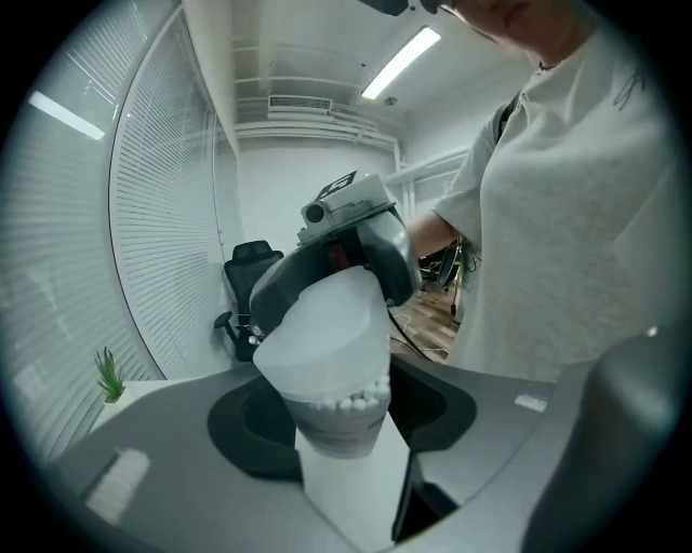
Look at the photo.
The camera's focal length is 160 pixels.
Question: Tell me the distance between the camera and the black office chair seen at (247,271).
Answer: The black office chair seen at (247,271) sits about 121 cm away.

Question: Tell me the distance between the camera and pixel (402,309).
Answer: Pixel (402,309) sits about 202 cm away.

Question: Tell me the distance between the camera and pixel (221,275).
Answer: Pixel (221,275) sits about 111 cm away.

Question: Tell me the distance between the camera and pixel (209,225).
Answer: Pixel (209,225) sits about 96 cm away.

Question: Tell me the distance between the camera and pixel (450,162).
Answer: Pixel (450,162) sits about 186 cm away.

